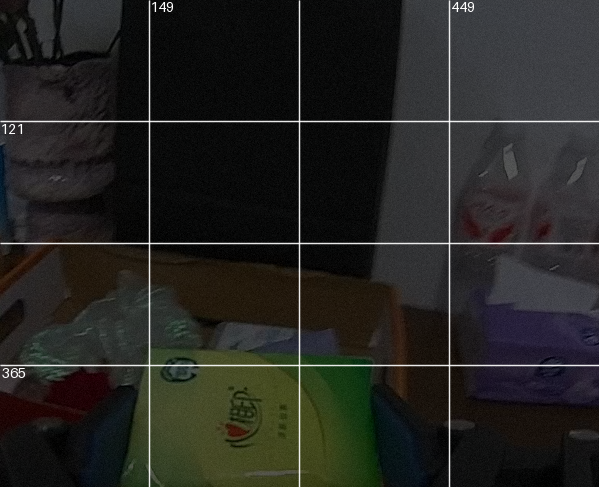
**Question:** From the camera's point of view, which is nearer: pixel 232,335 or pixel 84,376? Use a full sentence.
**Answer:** In the depth comparison of pixel 232,335 and pixel 84,376, the closer one is pixel 84,376.

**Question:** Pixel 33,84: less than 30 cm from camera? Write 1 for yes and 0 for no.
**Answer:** 0

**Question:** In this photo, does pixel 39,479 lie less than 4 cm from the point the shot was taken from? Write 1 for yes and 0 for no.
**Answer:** 0

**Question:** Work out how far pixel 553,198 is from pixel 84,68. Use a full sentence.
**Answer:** The distance separating pixel 553,198 and pixel 84,68 is roughly 48.7 cm.

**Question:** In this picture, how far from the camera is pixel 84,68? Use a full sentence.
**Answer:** Measured from the camera, pixel 84,68 is 53.8 cm away.

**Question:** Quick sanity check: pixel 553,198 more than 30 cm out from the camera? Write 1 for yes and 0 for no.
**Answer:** 1

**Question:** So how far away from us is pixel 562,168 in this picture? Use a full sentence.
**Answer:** Relative to the camera, pixel 562,168 sits at a depth of 54.0 cm.

